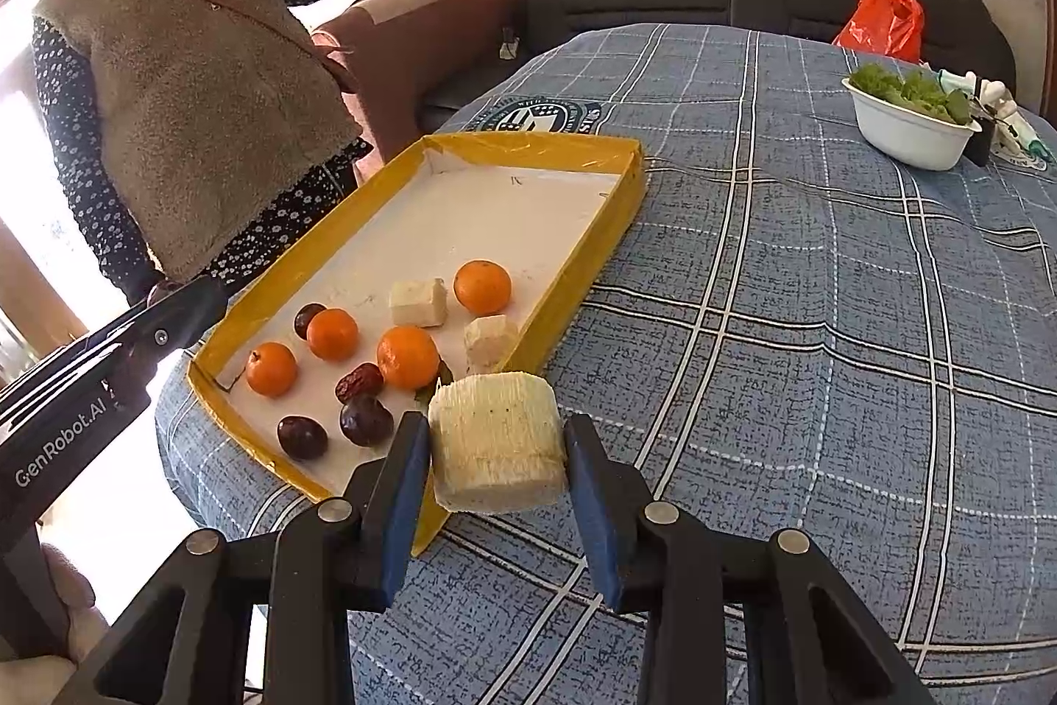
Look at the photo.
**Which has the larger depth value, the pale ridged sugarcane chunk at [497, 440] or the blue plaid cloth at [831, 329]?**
I'd go with the blue plaid cloth.

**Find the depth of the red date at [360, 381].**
About 25.3 cm from the camera.

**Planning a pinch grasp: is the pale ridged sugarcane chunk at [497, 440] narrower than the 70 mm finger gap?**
Yes.

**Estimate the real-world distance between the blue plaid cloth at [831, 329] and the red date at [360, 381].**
Around 27.3 cm, point to point.

